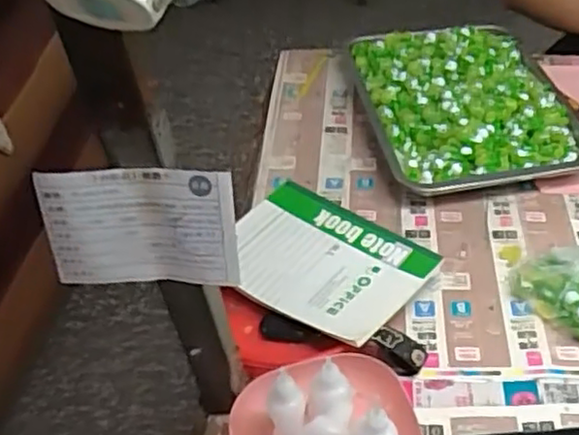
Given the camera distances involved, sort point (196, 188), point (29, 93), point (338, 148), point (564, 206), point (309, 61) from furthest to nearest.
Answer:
1. point (29, 93)
2. point (309, 61)
3. point (338, 148)
4. point (564, 206)
5. point (196, 188)

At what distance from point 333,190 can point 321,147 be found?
8.5 centimetres

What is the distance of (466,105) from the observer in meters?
0.833

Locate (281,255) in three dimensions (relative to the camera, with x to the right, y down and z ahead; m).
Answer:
(-0.005, 0.038, 0.673)

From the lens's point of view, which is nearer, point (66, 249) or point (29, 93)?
point (66, 249)

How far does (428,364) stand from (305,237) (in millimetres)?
182

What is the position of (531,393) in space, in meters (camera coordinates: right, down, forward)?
(0.209, 0.152, 0.553)

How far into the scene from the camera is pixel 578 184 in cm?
75.7

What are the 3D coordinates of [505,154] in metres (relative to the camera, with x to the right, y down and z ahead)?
(0.254, -0.075, 0.776)

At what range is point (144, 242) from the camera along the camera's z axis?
423mm

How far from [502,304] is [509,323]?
2.9 cm

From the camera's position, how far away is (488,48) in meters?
0.925

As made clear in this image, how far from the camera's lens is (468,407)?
0.551 meters

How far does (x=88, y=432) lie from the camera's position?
138.5 centimetres

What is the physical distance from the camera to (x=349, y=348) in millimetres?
566

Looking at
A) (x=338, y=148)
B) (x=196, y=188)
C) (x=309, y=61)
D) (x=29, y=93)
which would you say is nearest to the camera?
(x=196, y=188)

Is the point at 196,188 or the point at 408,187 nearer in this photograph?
the point at 196,188

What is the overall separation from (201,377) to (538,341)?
0.299 m

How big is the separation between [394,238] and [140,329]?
101.7 centimetres

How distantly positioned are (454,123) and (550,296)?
0.912 feet

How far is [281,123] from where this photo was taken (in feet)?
2.924

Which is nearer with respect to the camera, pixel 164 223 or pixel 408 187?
pixel 164 223

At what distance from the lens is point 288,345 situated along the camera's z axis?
2.026ft
